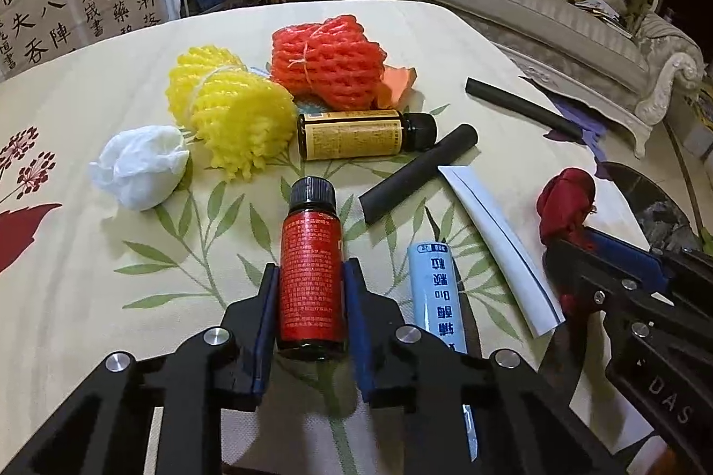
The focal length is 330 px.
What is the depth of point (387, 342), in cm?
7.7
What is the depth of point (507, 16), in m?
1.138
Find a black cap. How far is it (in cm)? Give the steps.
Pixel: (314, 193)
Endpoints: (291, 193), (334, 195)
Size in the image = sqrt((334 - 291)^2 + (195 - 193)^2) = 43 px
Physical size ≈ 1.8 cm
Depth = focal length * physical size / size in the image = 330 * 1.8 / 43 = 13.8 cm
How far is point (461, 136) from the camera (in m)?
0.169
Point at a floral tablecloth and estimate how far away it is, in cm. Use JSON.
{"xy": [38, 261], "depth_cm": 13.2}
